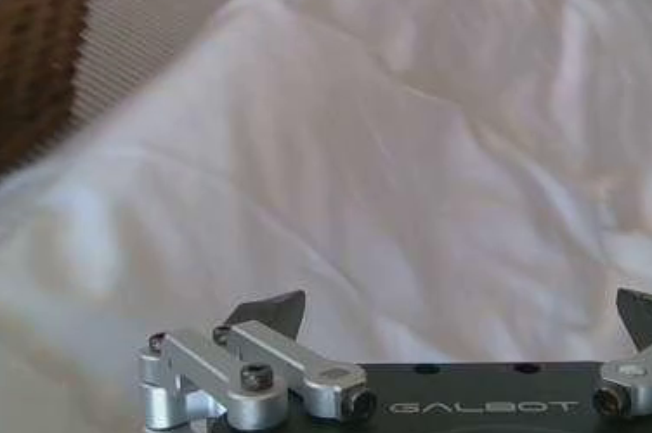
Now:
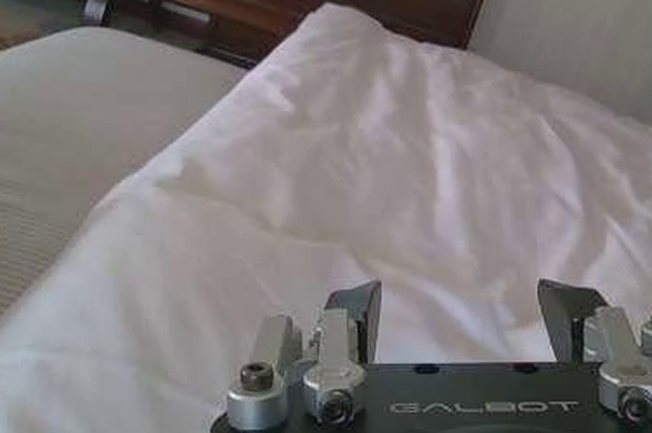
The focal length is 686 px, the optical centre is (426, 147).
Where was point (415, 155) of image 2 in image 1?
[544, 24]
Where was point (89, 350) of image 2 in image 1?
[196, 160]
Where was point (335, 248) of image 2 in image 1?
[449, 107]
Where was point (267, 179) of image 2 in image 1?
[393, 18]
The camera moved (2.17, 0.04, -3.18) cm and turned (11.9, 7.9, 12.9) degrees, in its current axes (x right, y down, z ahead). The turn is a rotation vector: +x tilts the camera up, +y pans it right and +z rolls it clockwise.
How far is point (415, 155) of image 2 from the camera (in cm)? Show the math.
Same point in image 1: (544, 24)
Lens distortion: small
Without the rotation = (544, 24) rotated by (-11.9, -7.9, -12.9) degrees = (434, 155)
Disparity in x = 434 - 415 = 19 px
Pixels from centre = 434 - 426 = 8 px
Depth = (focal length · move right - pixels from centre · move ahead) / disparity = (686 · 2.17 - 8 · (-3.18)) / 19 = (1488.62 - (-25.44)) / 19 = 1514.06 / 19 = 79.7 cm
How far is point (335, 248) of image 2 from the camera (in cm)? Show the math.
Same point in image 1: (449, 107)
Lens distortion: small
Without the rotation = (449, 107) rotated by (-11.9, -7.9, -12.9) degrees = (361, 256)
Disparity in x = 361 - 335 = 26 px
Pixels from centre = 361 - 426 = -65 px
Depth = (focal length · move right - pixels from centre · move ahead) / disparity = (686 · 2.17 - (-65) · (-3.18)) / 26 = (1488.62 - 206.7) / 26 = 1281.92 / 26 = 49.3 cm
